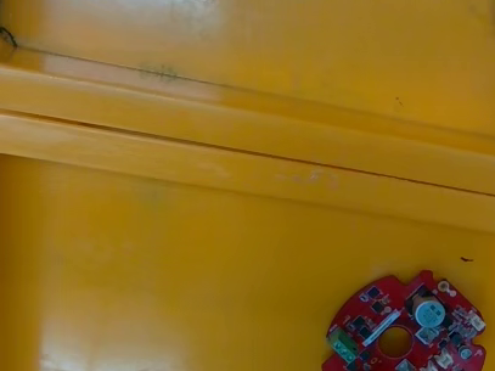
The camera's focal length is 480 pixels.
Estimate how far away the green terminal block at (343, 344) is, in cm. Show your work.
True span ~ 1.9 cm
Opposite edges: (332, 333), (356, 357)
Span in the image = sqrt((356 - 332)**2 + (357 - 333)**2) = 34 px
Depth = focal length * true span / span in the image = 480 * 1.9 / 34 = 26.8 cm
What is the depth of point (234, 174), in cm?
18.2
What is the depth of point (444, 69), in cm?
23.9
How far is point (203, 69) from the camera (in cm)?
23.1
